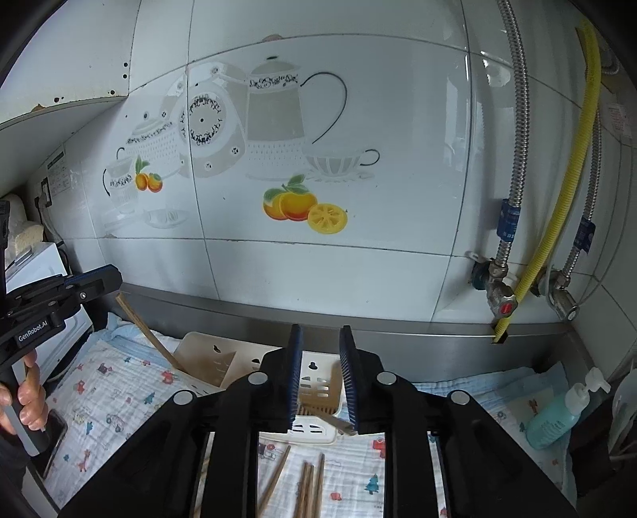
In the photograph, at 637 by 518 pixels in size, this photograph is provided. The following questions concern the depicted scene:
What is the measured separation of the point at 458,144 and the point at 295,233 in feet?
0.71

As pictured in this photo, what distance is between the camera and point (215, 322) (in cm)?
36.7

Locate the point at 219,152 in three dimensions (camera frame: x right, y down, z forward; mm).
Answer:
(-117, -141, 252)

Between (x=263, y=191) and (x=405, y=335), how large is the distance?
261 mm

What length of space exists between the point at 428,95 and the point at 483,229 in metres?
0.17

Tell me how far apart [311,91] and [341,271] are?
21.6 cm

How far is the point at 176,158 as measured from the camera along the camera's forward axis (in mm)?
262

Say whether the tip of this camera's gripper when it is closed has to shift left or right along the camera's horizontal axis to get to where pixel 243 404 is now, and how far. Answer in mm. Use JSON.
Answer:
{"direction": "left", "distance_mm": 22}

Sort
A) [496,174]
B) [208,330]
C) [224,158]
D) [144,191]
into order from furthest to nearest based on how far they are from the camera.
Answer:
[208,330] > [144,191] > [224,158] > [496,174]

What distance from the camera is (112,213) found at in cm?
32.7

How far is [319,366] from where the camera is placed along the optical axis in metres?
0.26

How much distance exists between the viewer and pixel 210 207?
0.29m

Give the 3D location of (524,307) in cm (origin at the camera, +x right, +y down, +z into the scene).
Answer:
(32.0, 5.6, 27.7)

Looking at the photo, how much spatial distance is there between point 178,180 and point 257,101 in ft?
0.50

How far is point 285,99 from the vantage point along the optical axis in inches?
8.33

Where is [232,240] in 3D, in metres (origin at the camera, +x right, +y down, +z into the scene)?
(-0.114, -0.041, 0.314)

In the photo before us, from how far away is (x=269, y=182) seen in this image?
0.866ft

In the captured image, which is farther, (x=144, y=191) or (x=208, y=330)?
(x=208, y=330)

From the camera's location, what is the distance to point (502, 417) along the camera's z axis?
0.853ft

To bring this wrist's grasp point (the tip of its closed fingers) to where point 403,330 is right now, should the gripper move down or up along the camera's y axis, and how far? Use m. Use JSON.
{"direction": "down", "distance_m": 0.045}

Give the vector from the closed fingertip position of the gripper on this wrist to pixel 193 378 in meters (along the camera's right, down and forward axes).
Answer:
(-0.132, 0.077, 0.088)

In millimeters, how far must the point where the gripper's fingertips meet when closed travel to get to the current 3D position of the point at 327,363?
140

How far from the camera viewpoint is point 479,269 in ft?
0.85

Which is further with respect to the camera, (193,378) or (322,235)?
(322,235)

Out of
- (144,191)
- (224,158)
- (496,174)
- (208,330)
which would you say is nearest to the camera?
(496,174)

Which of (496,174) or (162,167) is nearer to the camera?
(496,174)

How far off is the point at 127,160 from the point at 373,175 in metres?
0.37
